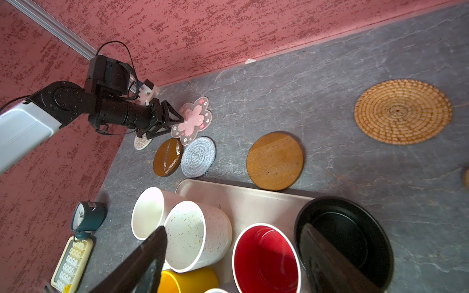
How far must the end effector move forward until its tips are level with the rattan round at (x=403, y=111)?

18 centimetres

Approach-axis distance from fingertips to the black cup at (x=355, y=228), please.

9 centimetres

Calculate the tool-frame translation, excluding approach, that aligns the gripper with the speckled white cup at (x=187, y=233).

left by 8 centimetres and down by 20 centimetres

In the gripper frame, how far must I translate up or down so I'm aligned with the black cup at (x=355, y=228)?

down by 11 centimetres

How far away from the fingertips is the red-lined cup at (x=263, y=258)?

21 centimetres

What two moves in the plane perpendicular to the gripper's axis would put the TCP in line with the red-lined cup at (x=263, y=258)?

right by 5 centimetres and down by 18 centimetres

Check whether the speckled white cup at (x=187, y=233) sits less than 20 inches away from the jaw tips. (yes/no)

yes

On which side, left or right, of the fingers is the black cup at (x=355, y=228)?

right

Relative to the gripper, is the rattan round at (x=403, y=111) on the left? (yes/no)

no

